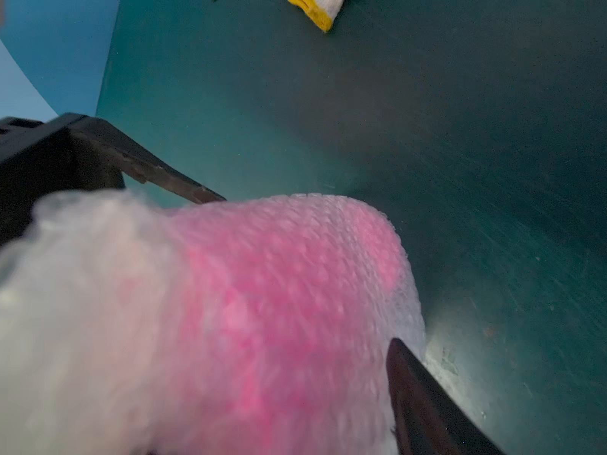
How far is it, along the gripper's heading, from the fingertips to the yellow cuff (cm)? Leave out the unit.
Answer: 20.5
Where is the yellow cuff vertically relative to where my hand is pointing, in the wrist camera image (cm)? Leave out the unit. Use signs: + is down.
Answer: -13.1
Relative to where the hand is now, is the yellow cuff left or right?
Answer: right
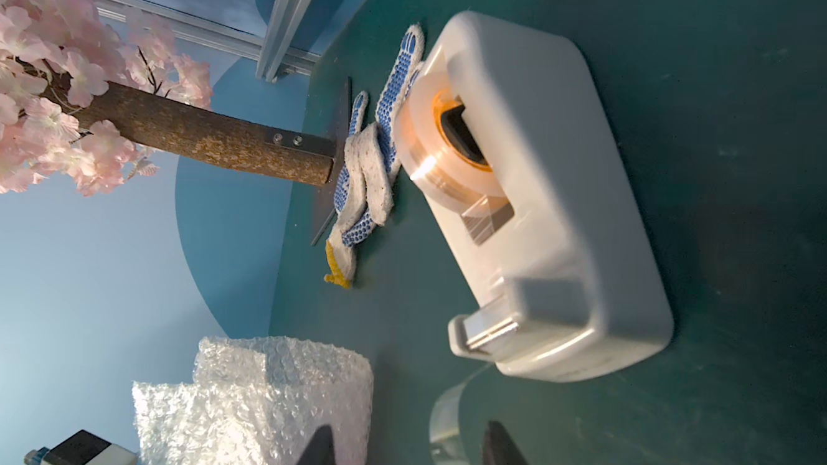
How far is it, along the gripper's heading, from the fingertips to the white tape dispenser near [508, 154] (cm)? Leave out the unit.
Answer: 5.8
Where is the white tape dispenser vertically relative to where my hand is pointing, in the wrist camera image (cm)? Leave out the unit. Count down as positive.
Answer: -4.9
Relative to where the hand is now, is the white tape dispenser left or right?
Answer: right
